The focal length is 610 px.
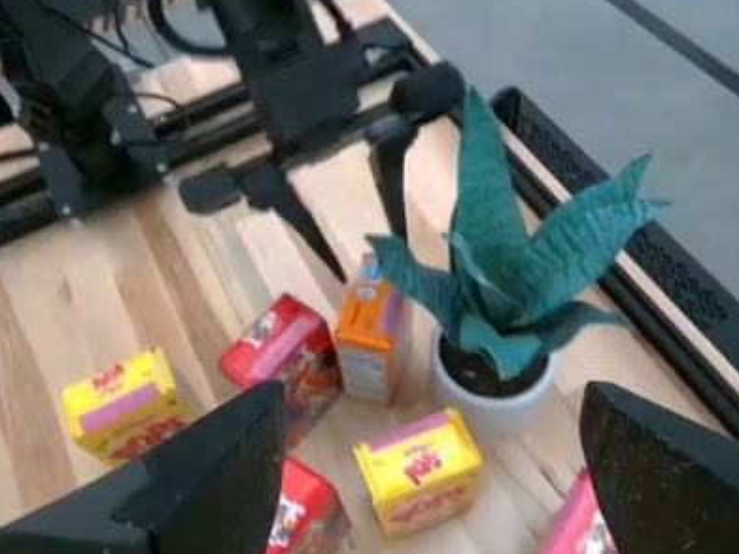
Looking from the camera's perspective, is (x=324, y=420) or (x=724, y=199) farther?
(x=724, y=199)

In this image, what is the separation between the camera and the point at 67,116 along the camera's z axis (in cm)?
58.7

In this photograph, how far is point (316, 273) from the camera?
60.1 cm

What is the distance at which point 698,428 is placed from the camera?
0.083 meters

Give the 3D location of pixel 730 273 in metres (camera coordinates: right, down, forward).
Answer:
(0.920, -0.009, 1.535)

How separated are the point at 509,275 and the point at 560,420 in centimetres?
16.1

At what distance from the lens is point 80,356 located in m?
0.571

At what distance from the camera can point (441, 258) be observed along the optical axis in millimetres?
598

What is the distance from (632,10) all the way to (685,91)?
1.397 feet

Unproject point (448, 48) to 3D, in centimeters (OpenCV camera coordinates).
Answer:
(27.1, -77.3, 210.6)

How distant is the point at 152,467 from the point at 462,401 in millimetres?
399

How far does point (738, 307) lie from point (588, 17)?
5.286 feet

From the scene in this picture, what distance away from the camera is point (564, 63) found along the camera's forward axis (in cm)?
201.5

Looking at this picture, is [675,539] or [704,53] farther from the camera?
[704,53]

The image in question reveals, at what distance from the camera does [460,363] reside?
465mm

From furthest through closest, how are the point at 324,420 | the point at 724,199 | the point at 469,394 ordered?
the point at 724,199, the point at 324,420, the point at 469,394

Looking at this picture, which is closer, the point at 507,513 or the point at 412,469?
the point at 412,469

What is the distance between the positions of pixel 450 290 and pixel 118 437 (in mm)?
250

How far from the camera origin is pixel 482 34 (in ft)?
6.968

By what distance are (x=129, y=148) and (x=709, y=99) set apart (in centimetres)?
182.6

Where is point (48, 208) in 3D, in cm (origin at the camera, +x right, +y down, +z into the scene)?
(-33.9, -7.1, 65.4)

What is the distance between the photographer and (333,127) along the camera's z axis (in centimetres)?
36.7

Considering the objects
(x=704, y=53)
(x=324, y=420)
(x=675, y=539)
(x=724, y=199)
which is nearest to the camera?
(x=675, y=539)
